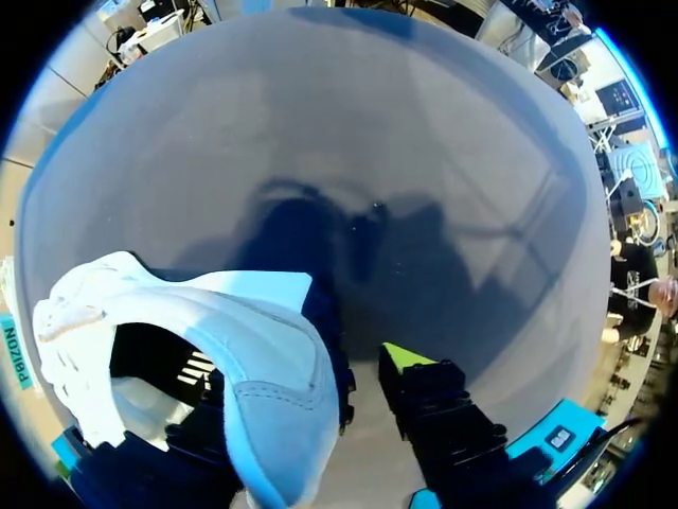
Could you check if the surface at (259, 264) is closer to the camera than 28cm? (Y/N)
Y
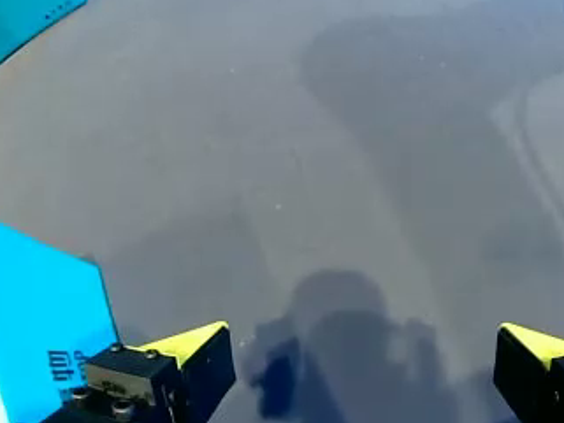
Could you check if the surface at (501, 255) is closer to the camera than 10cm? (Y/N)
N
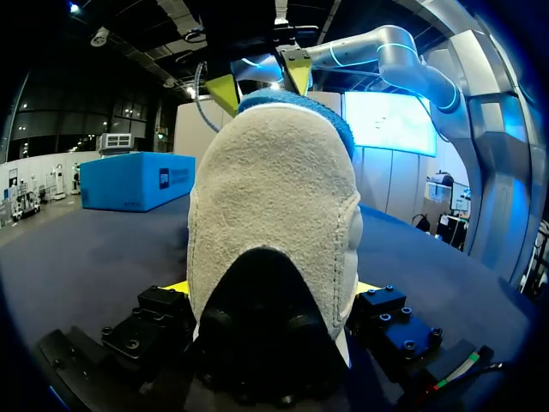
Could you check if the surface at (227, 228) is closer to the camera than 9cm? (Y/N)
Y
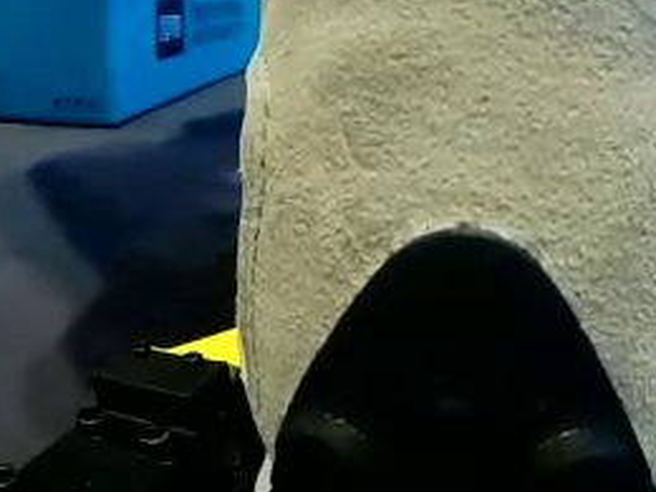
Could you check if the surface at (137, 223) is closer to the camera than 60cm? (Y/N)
Y
